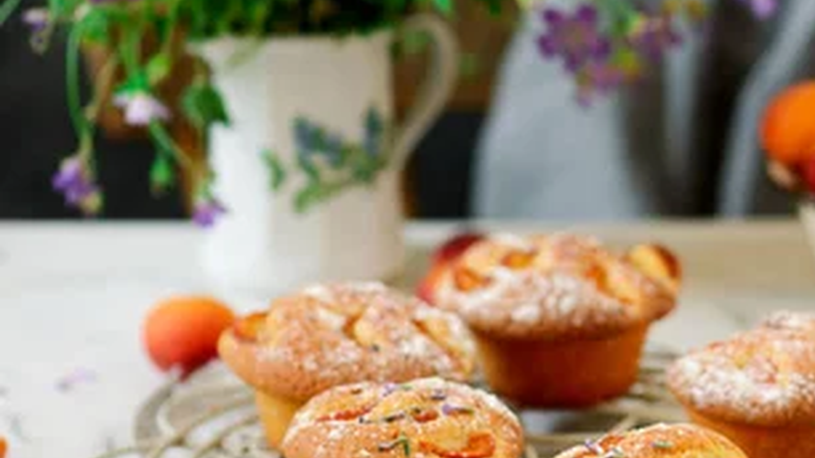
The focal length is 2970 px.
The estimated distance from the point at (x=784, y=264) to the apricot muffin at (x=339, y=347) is 0.42m.
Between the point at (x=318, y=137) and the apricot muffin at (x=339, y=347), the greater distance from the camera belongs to the point at (x=318, y=137).
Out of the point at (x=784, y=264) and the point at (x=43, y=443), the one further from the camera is the point at (x=784, y=264).
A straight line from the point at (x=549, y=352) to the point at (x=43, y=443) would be 0.20m long.
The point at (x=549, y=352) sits 1.17m from the camera.
